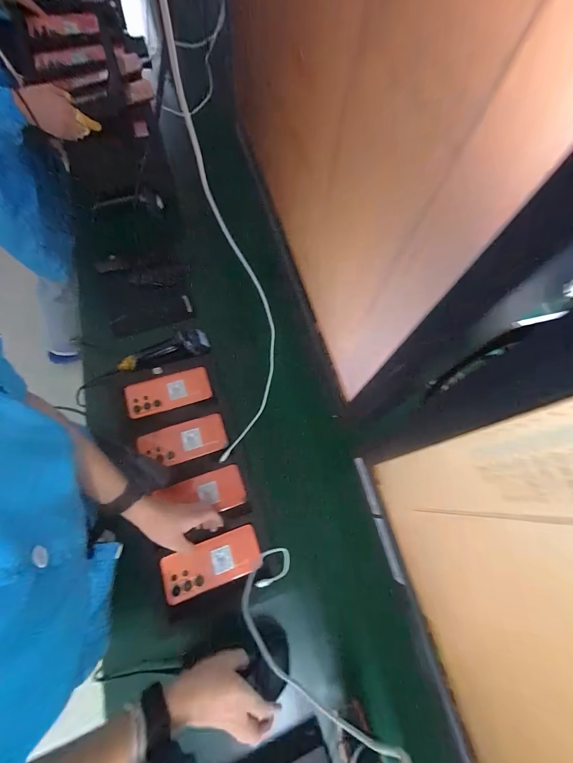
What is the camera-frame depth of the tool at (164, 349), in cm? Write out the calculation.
Opposite edges: (117, 364), (208, 340)
Physical size across the view: about 20.9 cm
Size in the image = sqrt((208 - 117)^2 + (364 - 340)^2) = 94 px
Focal length: about 310 px
Depth = focal length * physical size / size in the image = 310 * 20.9 / 94 = 68.9 cm
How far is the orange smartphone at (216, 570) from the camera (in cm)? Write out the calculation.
Opposite edges: (162, 584), (259, 546)
Physical size across the view: about 18.8 cm
Size in the image = sqrt((259 - 162)^2 + (584 - 546)^2) = 104 px
Depth = focal length * physical size / size in the image = 310 * 18.8 / 104 = 56.0 cm
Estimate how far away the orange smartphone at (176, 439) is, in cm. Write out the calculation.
Opposite edges: (139, 453), (224, 428)
Physical size across the view: about 17.9 cm
Size in the image = sqrt((224 - 139)^2 + (453 - 428)^2) = 89 px
Depth = focal length * physical size / size in the image = 310 * 17.9 / 89 = 62.3 cm
